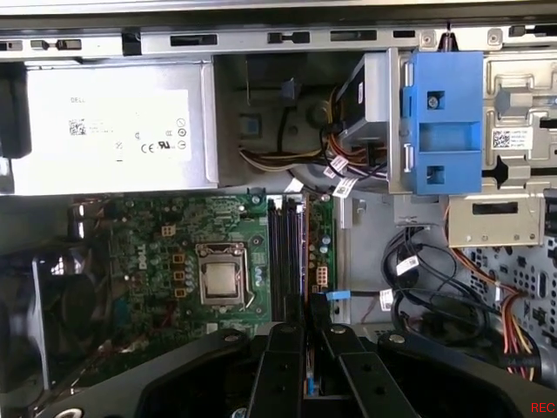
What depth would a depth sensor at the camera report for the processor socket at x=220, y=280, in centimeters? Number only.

36

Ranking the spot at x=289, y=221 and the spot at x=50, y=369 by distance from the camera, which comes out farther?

spot at x=289, y=221

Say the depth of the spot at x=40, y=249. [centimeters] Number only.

24

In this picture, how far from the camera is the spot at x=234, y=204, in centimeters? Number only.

36

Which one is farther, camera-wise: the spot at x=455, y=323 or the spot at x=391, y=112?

spot at x=455, y=323

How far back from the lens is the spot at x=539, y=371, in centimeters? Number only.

24

